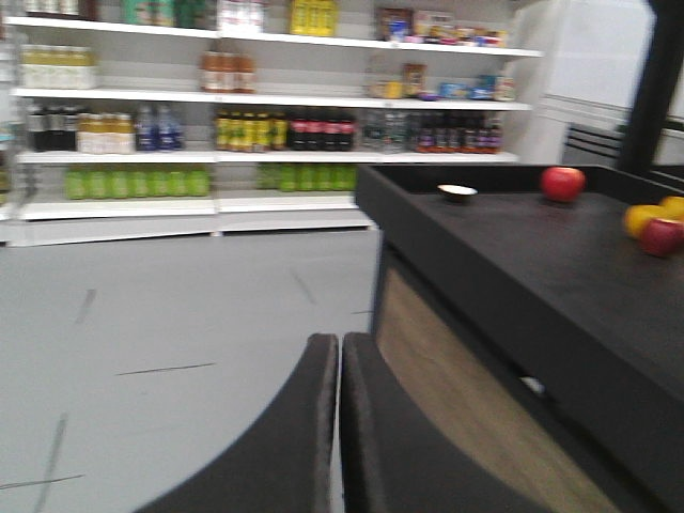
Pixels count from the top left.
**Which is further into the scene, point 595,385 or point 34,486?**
Point 34,486

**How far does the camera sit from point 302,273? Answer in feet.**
About 8.2 feet

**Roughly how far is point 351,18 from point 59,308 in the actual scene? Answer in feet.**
About 7.1 feet

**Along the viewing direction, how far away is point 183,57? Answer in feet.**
About 9.5 feet

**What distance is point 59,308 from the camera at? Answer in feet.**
About 6.8 feet

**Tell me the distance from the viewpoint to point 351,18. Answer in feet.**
About 10.0 feet

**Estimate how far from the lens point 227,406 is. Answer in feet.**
About 5.2 feet

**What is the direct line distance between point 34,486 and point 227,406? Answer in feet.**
About 1.7 feet

